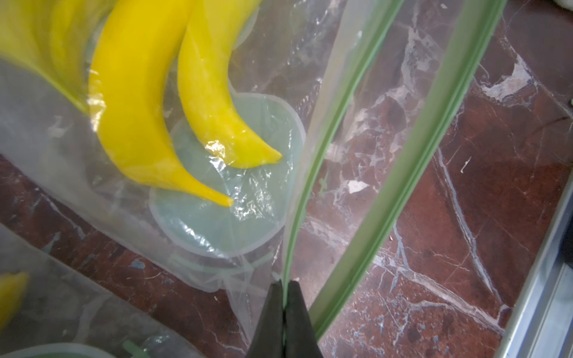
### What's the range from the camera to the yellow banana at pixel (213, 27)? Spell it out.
Five inches.

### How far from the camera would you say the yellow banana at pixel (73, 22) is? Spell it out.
Five inches.

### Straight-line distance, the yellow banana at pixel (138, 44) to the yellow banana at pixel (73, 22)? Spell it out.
Two inches.

